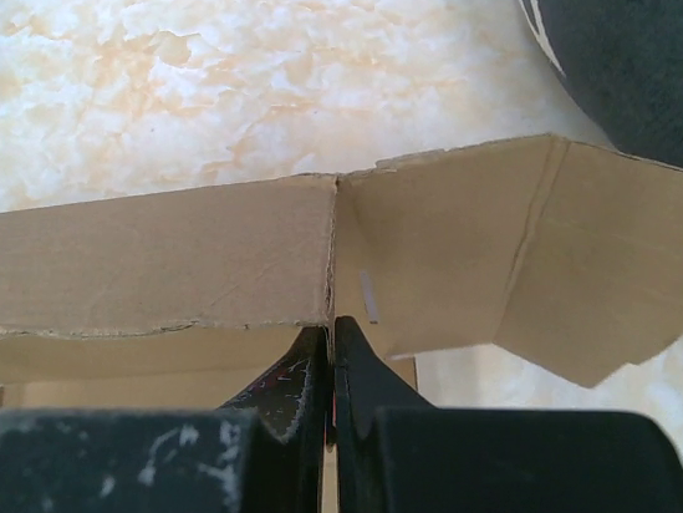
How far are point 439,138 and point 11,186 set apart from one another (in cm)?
31.0

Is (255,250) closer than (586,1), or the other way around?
(255,250)

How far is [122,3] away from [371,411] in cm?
41.4

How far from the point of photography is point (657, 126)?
20.0 cm

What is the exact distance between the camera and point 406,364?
292 millimetres

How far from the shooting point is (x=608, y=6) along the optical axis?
190 mm

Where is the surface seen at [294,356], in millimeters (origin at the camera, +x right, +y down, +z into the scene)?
(-11, 23, 110)

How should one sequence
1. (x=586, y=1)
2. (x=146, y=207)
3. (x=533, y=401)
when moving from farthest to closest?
(x=533, y=401) → (x=586, y=1) → (x=146, y=207)

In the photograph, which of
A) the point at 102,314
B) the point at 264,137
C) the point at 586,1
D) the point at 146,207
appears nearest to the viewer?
the point at 102,314

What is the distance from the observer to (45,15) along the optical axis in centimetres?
38.8

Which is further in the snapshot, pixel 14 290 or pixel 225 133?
pixel 225 133

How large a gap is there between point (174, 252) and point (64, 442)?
0.103m

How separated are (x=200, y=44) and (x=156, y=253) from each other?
0.283 m

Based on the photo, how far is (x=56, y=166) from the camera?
0.355m

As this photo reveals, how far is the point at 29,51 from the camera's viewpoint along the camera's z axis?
0.382 metres

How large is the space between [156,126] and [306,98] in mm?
111

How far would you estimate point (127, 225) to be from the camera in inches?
5.71

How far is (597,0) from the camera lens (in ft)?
0.638

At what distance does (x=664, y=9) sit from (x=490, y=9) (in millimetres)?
191

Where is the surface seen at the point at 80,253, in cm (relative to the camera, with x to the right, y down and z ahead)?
(-7.4, -0.1, 13.7)

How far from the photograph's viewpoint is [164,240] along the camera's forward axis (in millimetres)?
136

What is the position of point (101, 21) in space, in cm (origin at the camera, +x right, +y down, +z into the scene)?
(-18.6, -18.2, 37.9)

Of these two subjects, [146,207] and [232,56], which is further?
[232,56]
